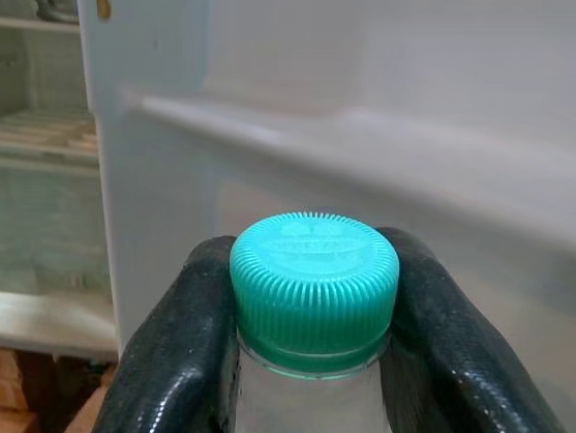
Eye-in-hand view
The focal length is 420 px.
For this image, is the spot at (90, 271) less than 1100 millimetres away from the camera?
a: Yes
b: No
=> a
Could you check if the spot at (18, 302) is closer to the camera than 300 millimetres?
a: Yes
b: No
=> b
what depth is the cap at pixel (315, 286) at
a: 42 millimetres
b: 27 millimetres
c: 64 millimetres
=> c
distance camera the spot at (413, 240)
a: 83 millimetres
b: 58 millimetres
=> a
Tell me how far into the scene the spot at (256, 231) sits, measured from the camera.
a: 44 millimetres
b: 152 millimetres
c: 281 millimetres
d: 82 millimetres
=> d
